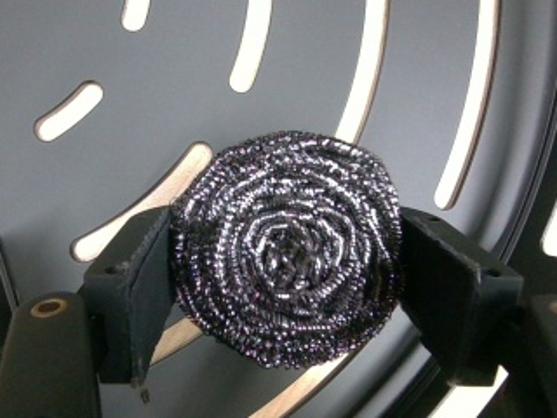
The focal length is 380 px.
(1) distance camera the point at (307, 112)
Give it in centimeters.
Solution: about 13.0 cm
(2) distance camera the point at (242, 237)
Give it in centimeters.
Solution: about 7.5 cm
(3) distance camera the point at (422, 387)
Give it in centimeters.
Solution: about 13.5 cm
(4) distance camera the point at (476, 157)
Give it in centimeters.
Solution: about 13.8 cm
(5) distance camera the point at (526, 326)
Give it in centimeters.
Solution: about 6.7 cm
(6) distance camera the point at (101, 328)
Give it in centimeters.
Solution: about 6.5 cm
